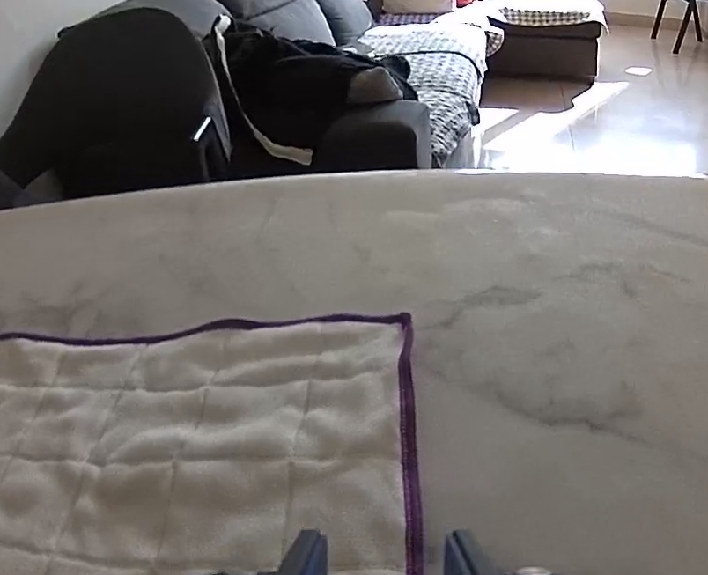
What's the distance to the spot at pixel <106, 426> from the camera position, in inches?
11in
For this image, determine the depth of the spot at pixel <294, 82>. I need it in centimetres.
122cm
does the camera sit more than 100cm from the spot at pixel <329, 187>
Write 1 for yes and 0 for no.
0
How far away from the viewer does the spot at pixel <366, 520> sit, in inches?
9in
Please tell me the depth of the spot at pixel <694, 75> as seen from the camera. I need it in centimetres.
316cm
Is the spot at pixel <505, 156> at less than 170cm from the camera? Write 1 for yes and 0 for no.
0
